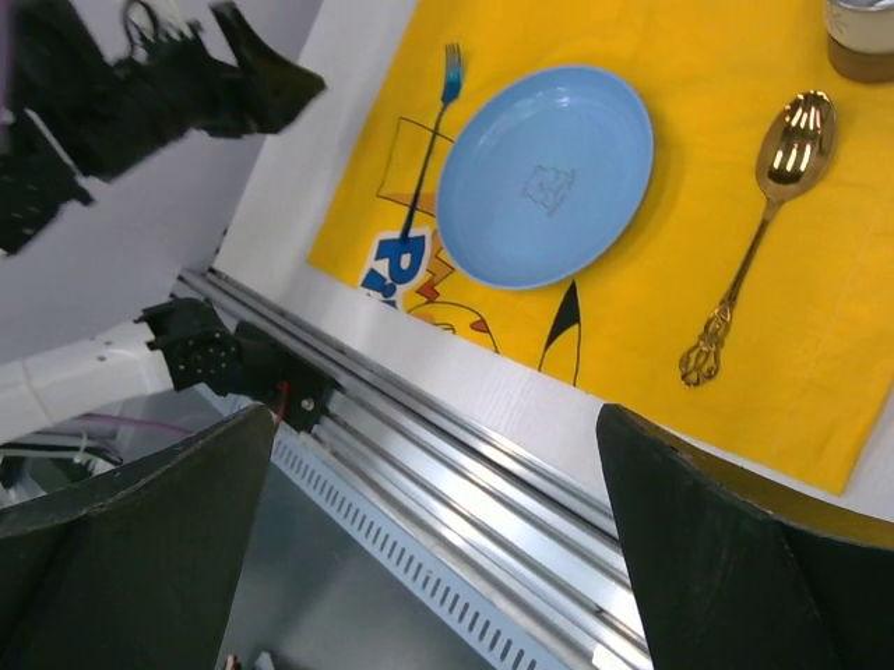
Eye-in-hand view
How far off is the gold spoon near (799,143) from the hand's fingertips, in mm? No need to be exact. 335 mm.
In the approach direction, what's the distance between the fingertips and the yellow cloth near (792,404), in mm? No need to be exact. 105 mm.
Looking at the gripper, is the yellow cloth off to its left or its right? Right.
